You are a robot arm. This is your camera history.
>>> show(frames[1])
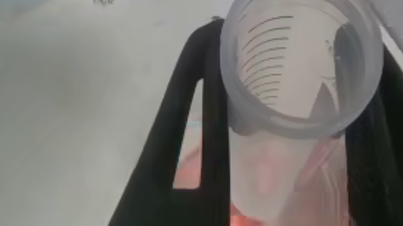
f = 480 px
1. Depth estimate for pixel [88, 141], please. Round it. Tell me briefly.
35 centimetres from the camera.
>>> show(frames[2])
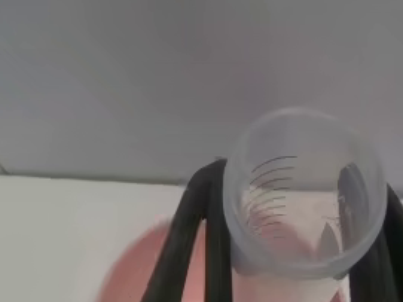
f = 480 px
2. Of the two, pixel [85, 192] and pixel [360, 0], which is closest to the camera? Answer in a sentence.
Pixel [360, 0] is the nearer one.
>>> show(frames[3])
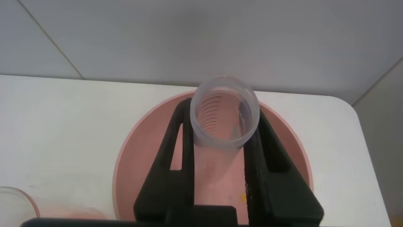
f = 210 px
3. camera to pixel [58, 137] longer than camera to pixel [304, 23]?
yes
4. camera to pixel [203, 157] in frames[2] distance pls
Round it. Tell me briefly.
Maybe 38 centimetres.
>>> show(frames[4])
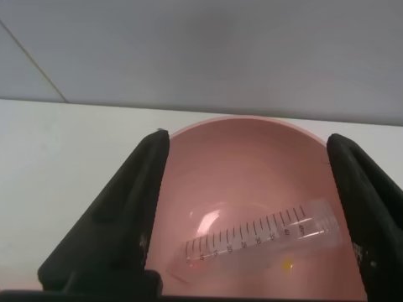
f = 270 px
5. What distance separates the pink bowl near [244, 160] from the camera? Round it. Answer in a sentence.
It's about 21 centimetres away.
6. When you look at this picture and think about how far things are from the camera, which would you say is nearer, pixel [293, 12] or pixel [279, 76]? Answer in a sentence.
Pixel [293, 12] is in front.
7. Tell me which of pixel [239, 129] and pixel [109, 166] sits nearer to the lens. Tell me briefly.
Should be pixel [239, 129].
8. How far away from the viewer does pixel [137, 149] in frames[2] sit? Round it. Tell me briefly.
Roughly 39 centimetres from the viewpoint.
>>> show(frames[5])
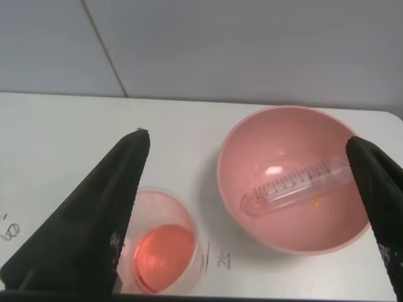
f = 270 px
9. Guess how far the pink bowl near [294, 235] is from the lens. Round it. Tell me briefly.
Looks like 27 centimetres.
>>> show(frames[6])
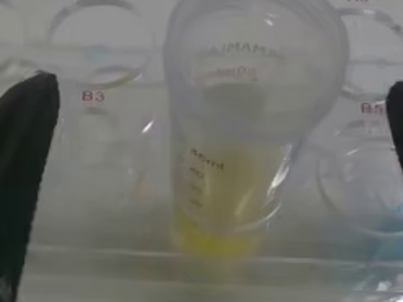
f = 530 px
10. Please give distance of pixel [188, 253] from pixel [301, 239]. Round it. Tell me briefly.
roughly 4 centimetres
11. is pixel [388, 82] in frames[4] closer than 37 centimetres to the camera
yes
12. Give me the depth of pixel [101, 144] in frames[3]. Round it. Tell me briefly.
Close to 25 centimetres.
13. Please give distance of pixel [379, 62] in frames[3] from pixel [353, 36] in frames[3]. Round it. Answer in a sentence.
I'd say 5 centimetres.
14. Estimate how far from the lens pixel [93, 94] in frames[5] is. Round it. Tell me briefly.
40 centimetres, roughly.
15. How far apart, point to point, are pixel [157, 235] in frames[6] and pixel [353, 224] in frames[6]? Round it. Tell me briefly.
Around 7 centimetres.
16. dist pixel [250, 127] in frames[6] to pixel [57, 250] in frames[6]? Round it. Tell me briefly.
Close to 12 centimetres.
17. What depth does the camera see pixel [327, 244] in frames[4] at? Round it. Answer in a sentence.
Pixel [327, 244] in frames[4] sits about 17 centimetres away.
